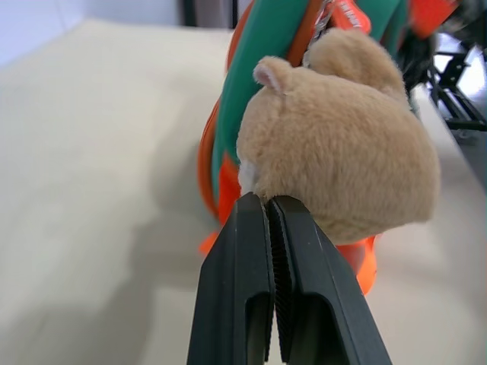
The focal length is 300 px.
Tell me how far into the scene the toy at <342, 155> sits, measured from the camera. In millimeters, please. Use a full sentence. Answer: Along the camera's viewing axis, the toy at <342, 155> is 95 millimeters out.
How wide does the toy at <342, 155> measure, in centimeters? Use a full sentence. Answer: The estimated width of the toy at <342, 155> is 6.5 centimeters.
